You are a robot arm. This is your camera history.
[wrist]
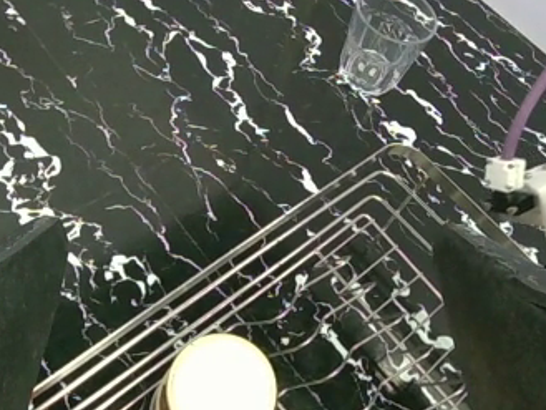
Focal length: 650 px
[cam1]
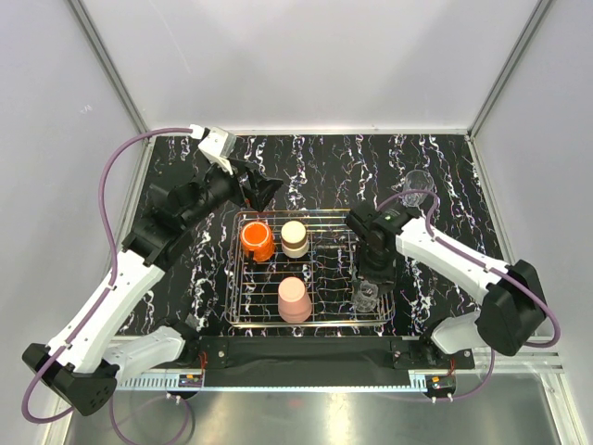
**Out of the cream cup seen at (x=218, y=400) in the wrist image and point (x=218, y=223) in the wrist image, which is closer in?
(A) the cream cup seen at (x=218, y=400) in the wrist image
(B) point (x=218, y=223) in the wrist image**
(A)

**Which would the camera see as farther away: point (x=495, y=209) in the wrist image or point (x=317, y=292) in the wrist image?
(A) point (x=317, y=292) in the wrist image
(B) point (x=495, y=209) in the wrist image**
(A)

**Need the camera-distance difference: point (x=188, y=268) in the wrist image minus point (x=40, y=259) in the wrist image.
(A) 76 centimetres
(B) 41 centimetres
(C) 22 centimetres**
(B)

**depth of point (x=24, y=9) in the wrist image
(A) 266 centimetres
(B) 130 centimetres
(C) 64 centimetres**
(C)

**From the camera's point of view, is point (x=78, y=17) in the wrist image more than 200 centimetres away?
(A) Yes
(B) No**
(B)

